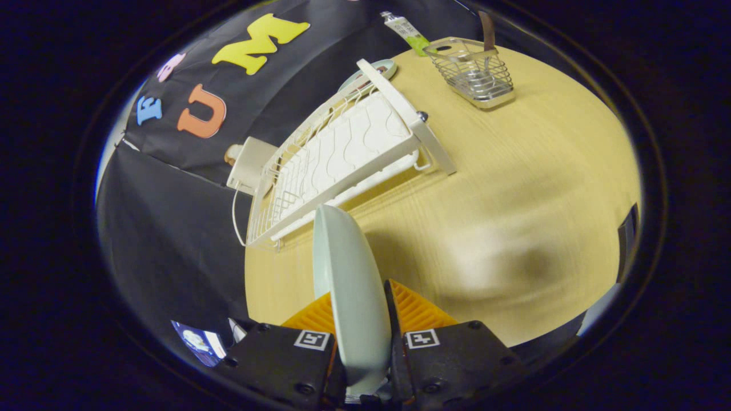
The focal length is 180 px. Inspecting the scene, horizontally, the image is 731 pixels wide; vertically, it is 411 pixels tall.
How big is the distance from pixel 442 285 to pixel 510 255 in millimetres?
81

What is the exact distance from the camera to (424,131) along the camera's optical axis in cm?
12.9

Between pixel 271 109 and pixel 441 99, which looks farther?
pixel 271 109

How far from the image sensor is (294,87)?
1.730 feet

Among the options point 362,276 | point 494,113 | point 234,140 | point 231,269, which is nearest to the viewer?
point 362,276

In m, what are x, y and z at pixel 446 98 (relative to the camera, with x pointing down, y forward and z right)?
(-0.220, 0.239, 0.131)

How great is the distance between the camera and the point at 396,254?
0.220 metres

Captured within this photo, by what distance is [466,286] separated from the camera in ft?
0.505

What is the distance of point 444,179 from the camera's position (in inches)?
8.15

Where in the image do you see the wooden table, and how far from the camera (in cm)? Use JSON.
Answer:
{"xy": [514, 189], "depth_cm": 14.9}

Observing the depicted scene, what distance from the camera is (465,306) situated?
0.145 m

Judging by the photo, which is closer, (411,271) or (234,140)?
(411,271)

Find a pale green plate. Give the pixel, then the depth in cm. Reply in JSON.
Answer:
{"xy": [349, 279], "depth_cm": 9.0}

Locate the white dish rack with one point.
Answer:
[337, 160]

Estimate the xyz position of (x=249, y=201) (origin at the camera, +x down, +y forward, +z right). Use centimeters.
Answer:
(-6.2, 96.3, -74.9)

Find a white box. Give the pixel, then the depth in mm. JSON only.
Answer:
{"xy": [249, 163], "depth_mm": 473}

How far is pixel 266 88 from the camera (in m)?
0.485

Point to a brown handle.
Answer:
[487, 31]

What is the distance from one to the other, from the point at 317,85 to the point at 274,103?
0.198 meters

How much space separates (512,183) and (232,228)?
1202 mm

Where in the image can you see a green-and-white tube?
(406, 28)

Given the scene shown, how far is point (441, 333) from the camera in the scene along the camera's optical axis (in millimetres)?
60

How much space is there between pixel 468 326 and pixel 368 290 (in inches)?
2.30
